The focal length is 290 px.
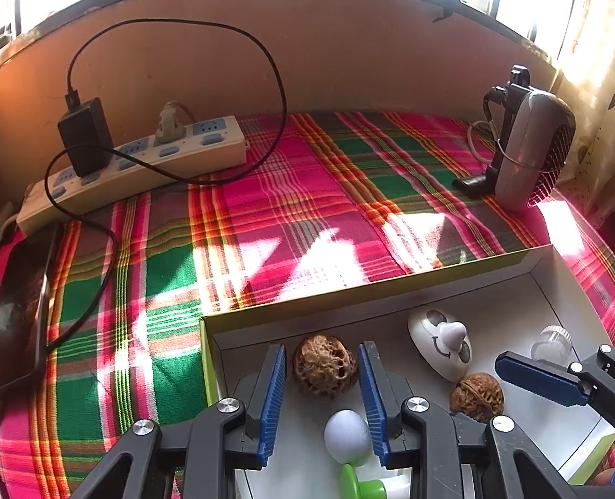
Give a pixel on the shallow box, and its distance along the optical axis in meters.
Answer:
(350, 294), 0.127 meters

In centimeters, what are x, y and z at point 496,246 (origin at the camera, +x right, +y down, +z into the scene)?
(15.9, -0.6, 20.5)

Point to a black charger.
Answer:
(84, 136)

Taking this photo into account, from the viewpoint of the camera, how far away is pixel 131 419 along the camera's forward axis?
4.18 inches

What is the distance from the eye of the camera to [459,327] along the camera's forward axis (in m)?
0.120

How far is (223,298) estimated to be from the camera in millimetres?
159

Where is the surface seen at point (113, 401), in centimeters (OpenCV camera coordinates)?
(-10.5, 7.7, 11.1)

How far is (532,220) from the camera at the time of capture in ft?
0.792

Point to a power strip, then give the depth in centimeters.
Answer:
(134, 166), 21.6 centimeters

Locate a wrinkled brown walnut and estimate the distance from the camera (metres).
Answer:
(324,367), 0.108 metres

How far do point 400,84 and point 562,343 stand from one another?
1.289 ft

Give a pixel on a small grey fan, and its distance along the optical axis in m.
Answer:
(530, 146), 0.187 m

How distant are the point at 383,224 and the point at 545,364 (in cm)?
14.7

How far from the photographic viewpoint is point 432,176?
0.887 ft

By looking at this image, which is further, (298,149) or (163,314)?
(298,149)

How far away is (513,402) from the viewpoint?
118 millimetres

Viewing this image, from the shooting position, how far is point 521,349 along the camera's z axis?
14.0 centimetres

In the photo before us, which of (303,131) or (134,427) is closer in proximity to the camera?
(134,427)

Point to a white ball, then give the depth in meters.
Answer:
[347,435], 0.092 meters

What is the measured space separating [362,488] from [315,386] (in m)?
0.047

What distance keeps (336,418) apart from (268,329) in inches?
2.05

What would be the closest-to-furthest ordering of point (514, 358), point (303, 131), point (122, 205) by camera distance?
point (514, 358), point (122, 205), point (303, 131)

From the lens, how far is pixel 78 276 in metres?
0.165
